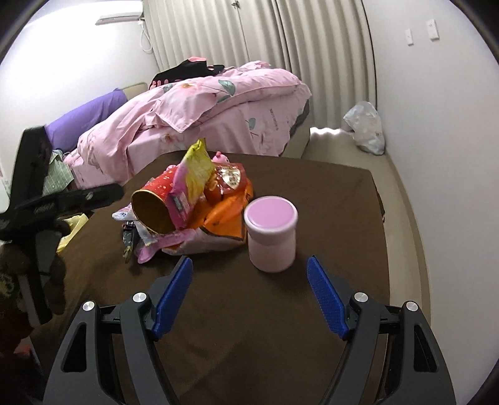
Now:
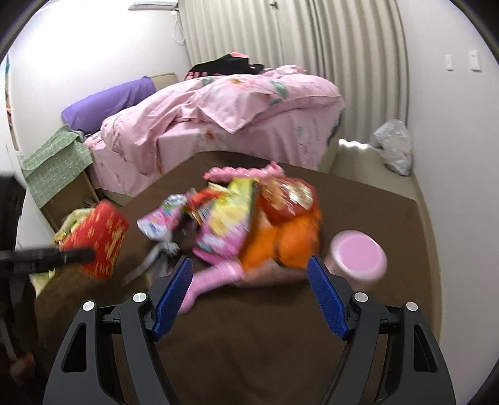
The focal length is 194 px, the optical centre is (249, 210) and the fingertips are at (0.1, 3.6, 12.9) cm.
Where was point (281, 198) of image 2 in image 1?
[214, 181]
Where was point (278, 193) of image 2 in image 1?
[213, 177]
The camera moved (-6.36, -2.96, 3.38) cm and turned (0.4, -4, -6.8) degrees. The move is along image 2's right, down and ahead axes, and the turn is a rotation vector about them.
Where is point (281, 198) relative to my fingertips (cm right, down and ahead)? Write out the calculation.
In image 1: (214, 181)
Lens distortion: small
With the camera's turn undone = (214, 181) rotated by (-0.4, 4, 6.8) degrees = (231, 180)
Disparity in x = 231 - 281 = -50 px
Pixels from centre = 231 - 249 = -18 px
Depth = (focal length × move right - pixels from centre × move ahead) / disparity = (194 × (-6.36) - (-18) × 3.38) / (-50) = (-1233.84 - (-60.84)) / (-50) = -1173 / (-50) = 23.5 cm
Right of the camera = (x - centre x) × depth / focal length = (281 - 249) × 23.5 / 194 = 3.9 cm
Down from the camera = (y - centre y) × depth / focal length = (198 - 210) × 23.5 / 194 = -1.5 cm
Offset = (right, down, depth) - fingertips = (3.9, -1.5, 23.5) - (0.1, 3.6, 12.9) = (3.8, -5.1, 10.6) cm
Between the fingers? no
